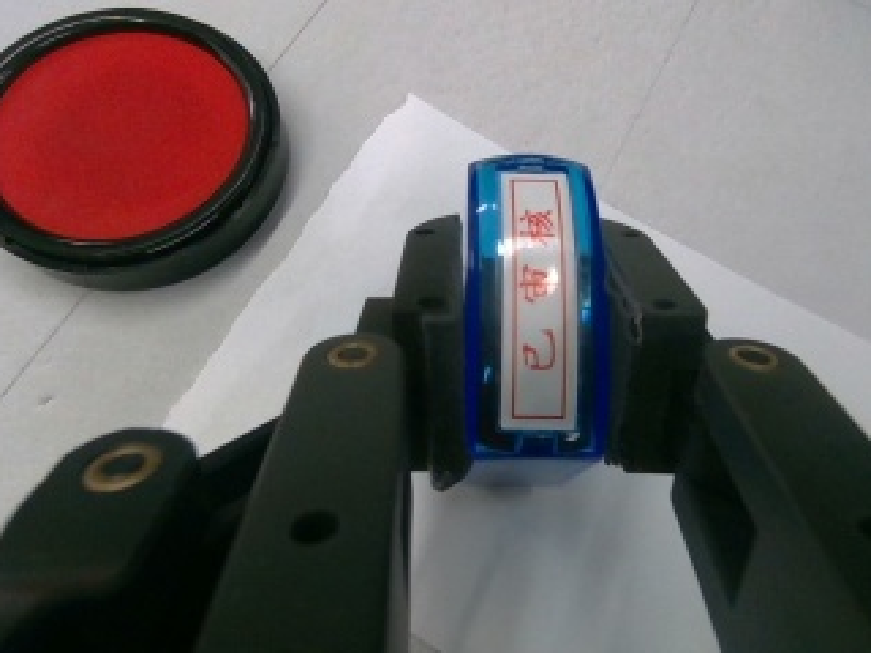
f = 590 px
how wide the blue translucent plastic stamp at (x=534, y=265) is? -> roughly 1.9 centimeters
